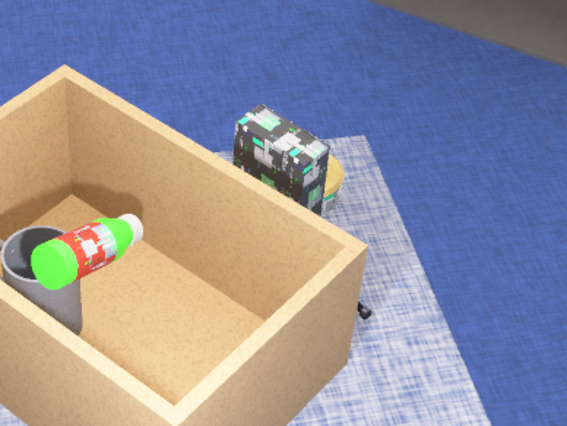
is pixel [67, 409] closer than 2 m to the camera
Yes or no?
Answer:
Yes
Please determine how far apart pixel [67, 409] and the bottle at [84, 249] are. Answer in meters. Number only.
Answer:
0.14
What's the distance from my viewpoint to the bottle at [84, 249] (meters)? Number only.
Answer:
1.13
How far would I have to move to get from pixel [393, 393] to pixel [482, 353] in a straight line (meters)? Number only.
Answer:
1.12
